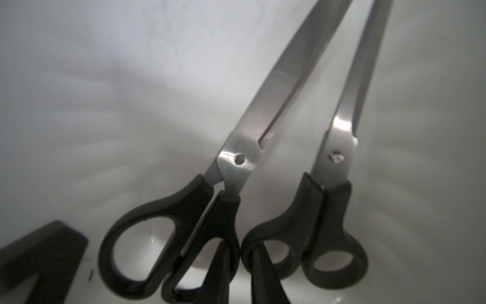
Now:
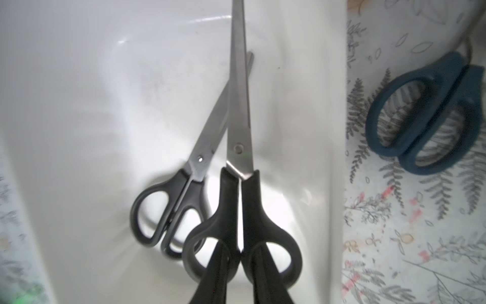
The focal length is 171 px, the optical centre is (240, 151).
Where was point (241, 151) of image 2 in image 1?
moved
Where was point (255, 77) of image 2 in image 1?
hidden
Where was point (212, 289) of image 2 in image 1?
on the gripper
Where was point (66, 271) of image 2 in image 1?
out of view
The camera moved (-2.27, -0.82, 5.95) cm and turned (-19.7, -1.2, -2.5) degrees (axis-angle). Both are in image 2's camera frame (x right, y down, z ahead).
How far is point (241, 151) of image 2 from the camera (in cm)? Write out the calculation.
Match in image 1: it moved, so can't triangulate
Depth ≈ 8.9 cm
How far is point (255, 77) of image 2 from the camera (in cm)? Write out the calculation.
Match in image 1: hidden, so can't triangulate
Depth ≈ 12.8 cm
